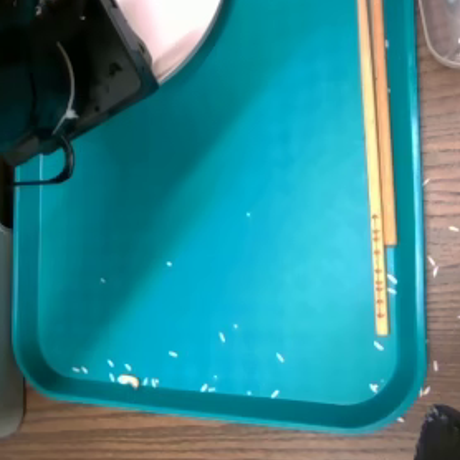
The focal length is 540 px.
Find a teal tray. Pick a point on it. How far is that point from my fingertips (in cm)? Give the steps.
Where the fingertips would meet: pixel (156, 433), depth: about 9.5 cm
Teal tray: pixel (192, 252), depth: about 38.4 cm
Ahead = object depth - fingertip depth = 38.4 - 9.5 = 28.9 cm
Right of the fingertips: about 2.6 cm
Down from the fingertips: about -2.3 cm
Total distance = sqrt(ahead^2 + right^2 + down^2) = sqrt(28.9^2 + 2.6^2 + (-2.3)^2) = 29.1 cm
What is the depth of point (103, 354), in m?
0.412
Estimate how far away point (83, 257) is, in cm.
42.7
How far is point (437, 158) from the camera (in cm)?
31.8
